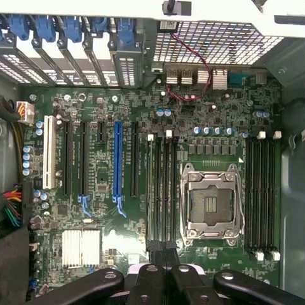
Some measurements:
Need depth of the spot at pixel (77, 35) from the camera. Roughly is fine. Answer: 19 centimetres
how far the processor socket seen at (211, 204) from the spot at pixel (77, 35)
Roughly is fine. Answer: 24 centimetres
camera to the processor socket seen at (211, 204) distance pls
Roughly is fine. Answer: 31 centimetres
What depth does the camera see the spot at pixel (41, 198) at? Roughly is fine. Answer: 30 centimetres
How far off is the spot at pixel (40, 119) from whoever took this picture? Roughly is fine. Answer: 31 centimetres
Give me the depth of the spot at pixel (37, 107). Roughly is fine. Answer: 31 centimetres
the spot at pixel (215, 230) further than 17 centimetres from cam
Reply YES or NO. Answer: YES
